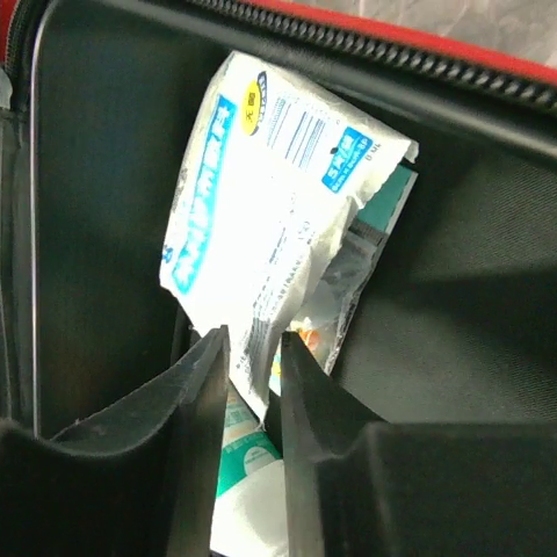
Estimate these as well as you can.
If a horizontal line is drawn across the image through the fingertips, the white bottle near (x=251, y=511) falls below it.
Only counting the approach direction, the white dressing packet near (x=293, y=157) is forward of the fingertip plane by 32 millimeters.
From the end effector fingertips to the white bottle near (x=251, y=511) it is 79 millimeters.
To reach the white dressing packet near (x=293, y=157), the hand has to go right.
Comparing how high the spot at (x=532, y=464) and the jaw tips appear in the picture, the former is lower.
